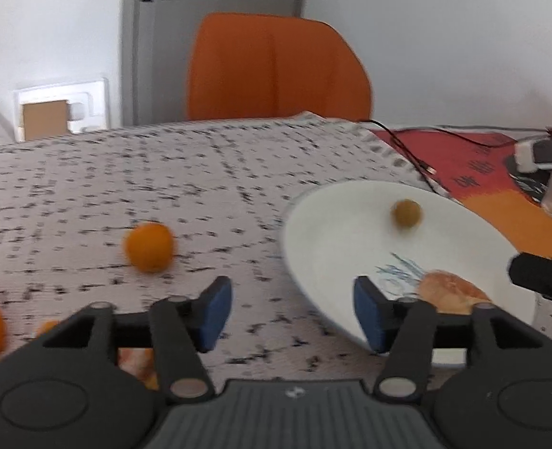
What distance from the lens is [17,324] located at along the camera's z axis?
187 mm

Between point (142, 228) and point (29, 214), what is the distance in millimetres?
143

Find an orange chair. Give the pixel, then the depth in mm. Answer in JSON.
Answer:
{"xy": [274, 66], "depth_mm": 765}

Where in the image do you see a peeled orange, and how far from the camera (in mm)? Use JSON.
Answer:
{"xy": [450, 291], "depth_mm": 235}

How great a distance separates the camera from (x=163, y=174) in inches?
14.21

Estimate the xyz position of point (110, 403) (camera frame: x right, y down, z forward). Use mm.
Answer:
(-30, 33, 54)

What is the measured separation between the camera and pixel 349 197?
1.010 feet

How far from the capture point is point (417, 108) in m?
1.037

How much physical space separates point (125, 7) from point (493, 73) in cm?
143.2

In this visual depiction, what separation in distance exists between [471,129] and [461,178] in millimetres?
309

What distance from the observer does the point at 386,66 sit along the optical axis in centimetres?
112.3

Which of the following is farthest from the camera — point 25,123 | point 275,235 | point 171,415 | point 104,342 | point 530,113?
point 25,123

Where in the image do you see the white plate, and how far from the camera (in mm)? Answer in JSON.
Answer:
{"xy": [330, 244], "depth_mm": 279}

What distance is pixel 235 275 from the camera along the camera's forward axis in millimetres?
259

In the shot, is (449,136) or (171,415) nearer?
(171,415)

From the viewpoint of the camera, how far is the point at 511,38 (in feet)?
2.151

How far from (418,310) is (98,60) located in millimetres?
1677

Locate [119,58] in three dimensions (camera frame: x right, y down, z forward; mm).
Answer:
(-721, -732, 1365)

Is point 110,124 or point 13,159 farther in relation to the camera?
point 110,124

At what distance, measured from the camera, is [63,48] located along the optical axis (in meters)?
1.225

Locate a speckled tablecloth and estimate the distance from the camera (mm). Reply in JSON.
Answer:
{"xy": [106, 195], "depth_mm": 314}

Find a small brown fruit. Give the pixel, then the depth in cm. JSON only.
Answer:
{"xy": [407, 213], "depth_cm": 30.3}
